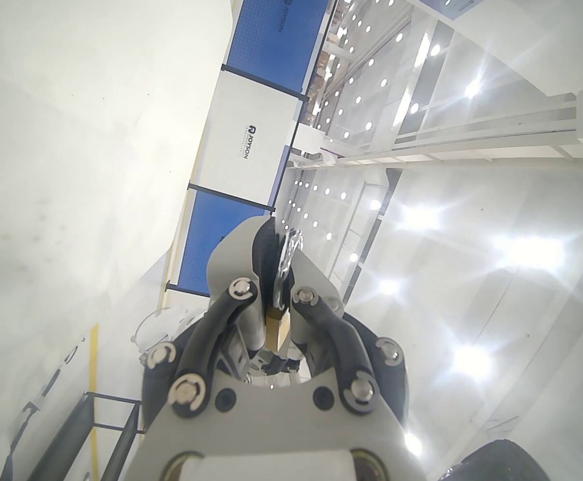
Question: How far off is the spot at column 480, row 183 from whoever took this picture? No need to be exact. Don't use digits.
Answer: Twenty feet

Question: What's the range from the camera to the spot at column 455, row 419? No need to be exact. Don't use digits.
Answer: Twenty feet

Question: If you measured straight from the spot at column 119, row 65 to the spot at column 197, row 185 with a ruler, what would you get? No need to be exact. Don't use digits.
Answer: Ten feet

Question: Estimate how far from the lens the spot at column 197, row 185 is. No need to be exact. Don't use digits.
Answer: Ten feet

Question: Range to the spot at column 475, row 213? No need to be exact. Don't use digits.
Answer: Twenty feet

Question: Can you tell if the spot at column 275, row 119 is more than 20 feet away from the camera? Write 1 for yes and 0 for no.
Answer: 0

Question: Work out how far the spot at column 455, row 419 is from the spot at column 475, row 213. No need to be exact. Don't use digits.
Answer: Nineteen feet

